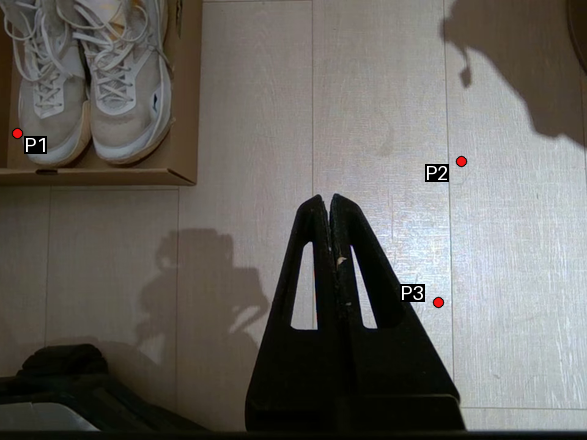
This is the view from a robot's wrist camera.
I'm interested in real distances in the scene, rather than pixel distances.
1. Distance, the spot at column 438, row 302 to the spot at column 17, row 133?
approx. 71.2 centimeters
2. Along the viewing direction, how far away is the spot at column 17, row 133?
approx. 62.8 centimeters
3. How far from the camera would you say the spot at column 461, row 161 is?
approx. 60.0 centimeters
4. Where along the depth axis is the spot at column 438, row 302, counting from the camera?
approx. 59.0 centimeters
